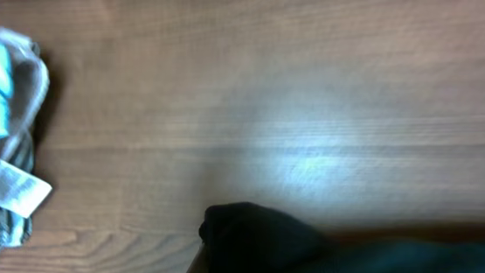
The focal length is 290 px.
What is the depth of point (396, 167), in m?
0.278
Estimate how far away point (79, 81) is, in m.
0.307
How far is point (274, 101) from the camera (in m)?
0.290
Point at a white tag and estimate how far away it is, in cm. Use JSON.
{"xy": [17, 192], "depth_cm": 26.2}
